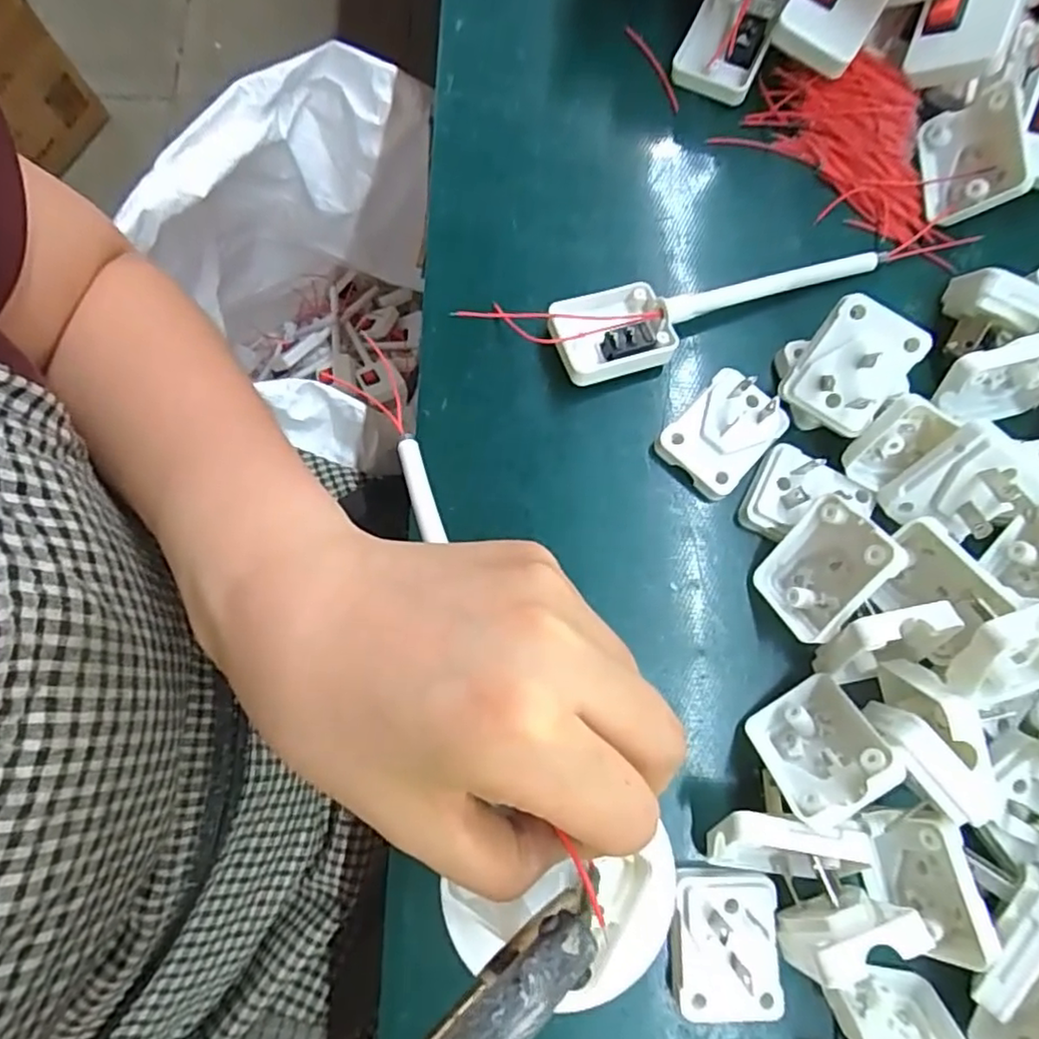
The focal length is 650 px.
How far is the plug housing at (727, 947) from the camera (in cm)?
23.5
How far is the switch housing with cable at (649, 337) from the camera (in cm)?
28.3
